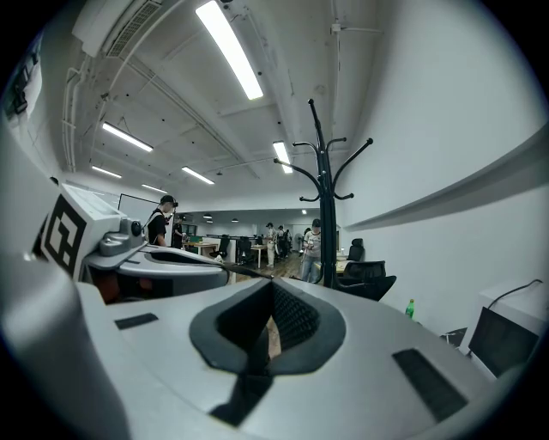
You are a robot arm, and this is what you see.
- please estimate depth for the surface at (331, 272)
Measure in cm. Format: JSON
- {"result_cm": 41.4}
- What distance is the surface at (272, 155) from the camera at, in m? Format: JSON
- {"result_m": 3.414}
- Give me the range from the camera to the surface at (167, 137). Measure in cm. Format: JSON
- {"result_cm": 255.8}
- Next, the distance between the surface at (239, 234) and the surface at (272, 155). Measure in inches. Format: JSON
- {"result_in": 119.3}
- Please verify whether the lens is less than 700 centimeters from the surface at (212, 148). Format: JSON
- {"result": true}
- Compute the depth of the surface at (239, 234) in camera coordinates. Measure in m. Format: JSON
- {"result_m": 4.844}
